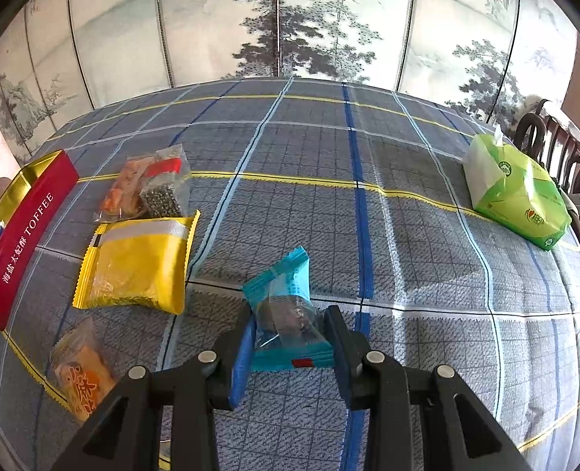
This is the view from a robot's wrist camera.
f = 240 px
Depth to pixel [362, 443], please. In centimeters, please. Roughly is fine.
8 centimeters
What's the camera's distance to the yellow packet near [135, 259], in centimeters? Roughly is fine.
13 centimeters
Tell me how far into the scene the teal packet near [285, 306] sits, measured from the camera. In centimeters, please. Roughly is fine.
10 centimeters
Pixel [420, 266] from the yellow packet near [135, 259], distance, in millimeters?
184 millimeters
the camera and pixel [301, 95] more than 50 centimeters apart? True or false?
false
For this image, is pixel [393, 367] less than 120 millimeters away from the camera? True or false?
true
